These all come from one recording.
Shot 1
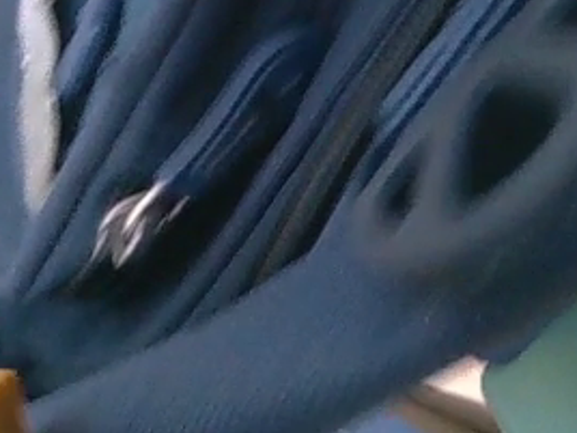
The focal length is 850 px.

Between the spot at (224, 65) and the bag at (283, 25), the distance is 1.0 cm.
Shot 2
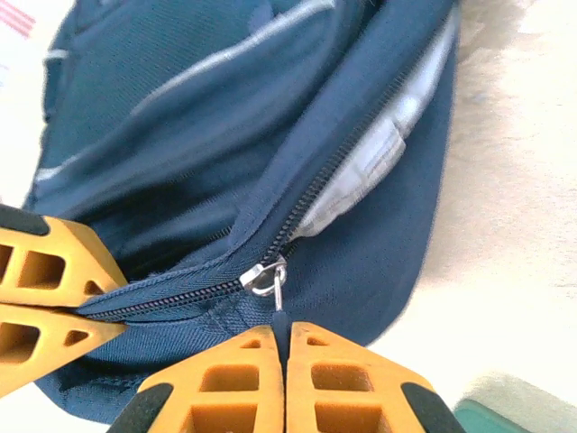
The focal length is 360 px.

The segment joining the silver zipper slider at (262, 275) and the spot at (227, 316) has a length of 2.4 cm.
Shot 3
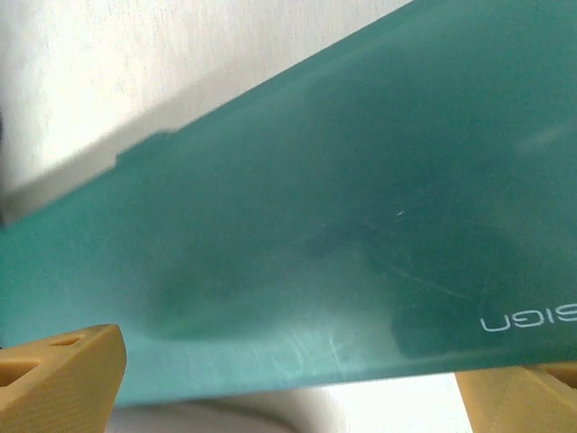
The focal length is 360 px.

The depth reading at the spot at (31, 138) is 13.4 cm.
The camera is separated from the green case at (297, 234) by 8.6 cm.
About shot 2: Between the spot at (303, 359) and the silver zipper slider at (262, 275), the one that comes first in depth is the spot at (303, 359).
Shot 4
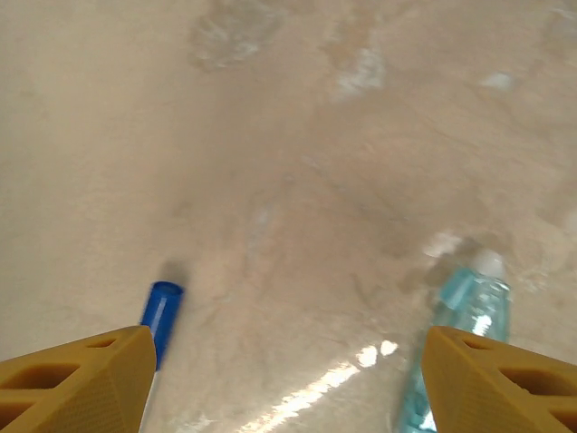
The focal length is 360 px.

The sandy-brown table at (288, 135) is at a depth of 13.5 cm.
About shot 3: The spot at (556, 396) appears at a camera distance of 6.1 cm.
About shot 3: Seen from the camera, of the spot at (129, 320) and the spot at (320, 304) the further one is the spot at (129, 320).
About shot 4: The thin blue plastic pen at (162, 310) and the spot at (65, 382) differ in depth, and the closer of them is the spot at (65, 382).
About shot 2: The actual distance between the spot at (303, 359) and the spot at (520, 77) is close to 19.5 cm.
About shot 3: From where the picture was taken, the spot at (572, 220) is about 6.5 cm away.
